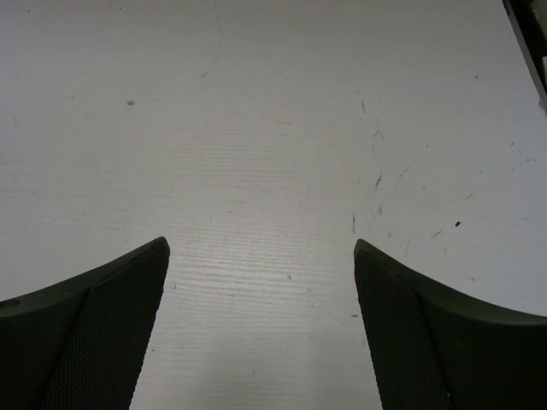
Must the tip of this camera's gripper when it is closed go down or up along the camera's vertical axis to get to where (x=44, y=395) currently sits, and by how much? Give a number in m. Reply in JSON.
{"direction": "down", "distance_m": 0.025}

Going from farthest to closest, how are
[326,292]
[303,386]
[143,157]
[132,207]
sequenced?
[143,157]
[132,207]
[326,292]
[303,386]

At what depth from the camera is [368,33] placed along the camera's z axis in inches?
13.89

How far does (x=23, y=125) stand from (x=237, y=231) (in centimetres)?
22.0

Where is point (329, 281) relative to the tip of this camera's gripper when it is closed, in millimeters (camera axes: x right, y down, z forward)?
(46, 34, 90)

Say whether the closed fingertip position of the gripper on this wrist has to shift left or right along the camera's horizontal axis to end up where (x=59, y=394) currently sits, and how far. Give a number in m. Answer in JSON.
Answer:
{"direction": "left", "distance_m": 0.044}

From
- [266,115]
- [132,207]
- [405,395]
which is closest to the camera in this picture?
[405,395]

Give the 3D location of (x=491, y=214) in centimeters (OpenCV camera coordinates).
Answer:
(17.3, 0.4, 26.4)

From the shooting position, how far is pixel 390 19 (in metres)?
0.363

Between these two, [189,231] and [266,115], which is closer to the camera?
[189,231]

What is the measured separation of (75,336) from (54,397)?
0.014 m

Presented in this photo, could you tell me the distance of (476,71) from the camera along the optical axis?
13.06 inches

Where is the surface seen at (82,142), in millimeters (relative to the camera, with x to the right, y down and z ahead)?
(-166, -59, 289)

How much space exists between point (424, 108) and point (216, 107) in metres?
0.193

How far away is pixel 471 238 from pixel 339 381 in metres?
0.146

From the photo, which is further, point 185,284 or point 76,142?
point 76,142

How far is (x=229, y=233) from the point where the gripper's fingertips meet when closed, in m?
0.108

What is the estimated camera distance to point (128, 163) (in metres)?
0.280

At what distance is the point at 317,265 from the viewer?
0.801 feet

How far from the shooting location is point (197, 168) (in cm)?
27.8

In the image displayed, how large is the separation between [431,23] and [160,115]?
1.002ft

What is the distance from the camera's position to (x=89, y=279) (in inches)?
3.79

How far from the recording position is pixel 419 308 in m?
0.080

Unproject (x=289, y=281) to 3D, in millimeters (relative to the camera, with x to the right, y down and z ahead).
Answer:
(11, 51, 239)

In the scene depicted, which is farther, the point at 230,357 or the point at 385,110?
the point at 385,110

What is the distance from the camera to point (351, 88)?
0.319 m

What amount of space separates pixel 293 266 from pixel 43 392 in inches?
7.19
